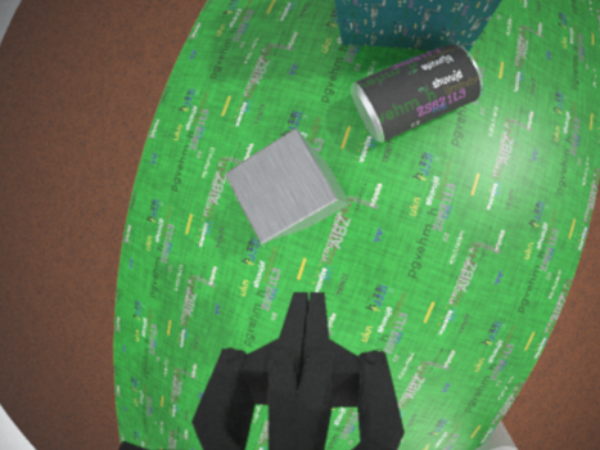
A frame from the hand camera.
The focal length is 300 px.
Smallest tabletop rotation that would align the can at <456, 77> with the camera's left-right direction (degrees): 26
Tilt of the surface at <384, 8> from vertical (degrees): 0
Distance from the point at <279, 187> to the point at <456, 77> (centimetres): 19.7
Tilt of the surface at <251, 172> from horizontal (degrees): 0
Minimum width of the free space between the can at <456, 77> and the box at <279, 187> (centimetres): 5.5
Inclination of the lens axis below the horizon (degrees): 77
